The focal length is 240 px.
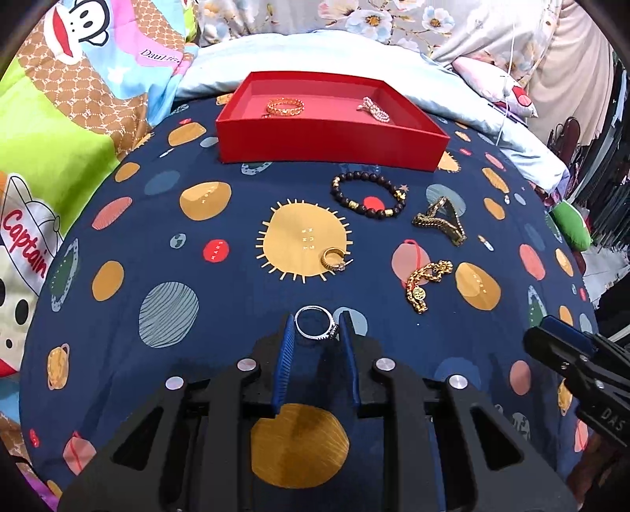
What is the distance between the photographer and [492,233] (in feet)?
0.67

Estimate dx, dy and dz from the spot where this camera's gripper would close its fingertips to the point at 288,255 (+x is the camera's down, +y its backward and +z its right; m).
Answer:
(-0.035, -0.036, -0.018)

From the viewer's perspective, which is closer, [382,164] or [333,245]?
[333,245]

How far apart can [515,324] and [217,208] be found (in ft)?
0.88

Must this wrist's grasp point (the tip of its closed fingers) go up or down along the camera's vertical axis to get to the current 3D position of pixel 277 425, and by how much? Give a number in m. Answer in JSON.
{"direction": "down", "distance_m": 0.054}

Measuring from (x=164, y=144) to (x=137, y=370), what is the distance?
0.900ft

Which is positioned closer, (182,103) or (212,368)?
(212,368)

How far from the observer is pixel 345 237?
177mm

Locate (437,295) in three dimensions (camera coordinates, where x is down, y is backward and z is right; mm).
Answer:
(29, -159, 89)

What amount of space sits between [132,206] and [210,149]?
11.0 centimetres

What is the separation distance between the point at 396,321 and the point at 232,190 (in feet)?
0.55

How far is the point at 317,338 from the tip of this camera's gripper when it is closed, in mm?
14

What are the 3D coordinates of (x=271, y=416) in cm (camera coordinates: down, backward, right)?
(4.9, -6.1, -1.3)

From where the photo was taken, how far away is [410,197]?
217 millimetres

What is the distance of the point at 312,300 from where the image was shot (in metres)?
0.15

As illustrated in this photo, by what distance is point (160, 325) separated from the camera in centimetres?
12.5

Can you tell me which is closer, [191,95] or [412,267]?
[412,267]

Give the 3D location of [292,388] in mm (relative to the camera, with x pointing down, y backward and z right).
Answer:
(72, -117, -12)

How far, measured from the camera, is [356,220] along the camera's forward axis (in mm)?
192

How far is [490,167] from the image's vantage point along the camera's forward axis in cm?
30.0

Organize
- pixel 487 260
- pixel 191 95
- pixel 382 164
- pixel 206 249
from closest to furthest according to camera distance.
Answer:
pixel 206 249
pixel 487 260
pixel 382 164
pixel 191 95

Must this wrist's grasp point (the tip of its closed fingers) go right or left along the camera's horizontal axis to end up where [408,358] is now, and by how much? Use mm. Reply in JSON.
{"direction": "right", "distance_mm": 57}

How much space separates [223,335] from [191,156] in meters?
0.21

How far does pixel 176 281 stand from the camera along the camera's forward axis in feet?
0.47

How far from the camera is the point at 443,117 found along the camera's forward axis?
0.41m

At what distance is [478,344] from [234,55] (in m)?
0.78

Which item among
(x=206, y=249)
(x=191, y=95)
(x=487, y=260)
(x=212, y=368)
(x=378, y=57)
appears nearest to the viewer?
(x=212, y=368)
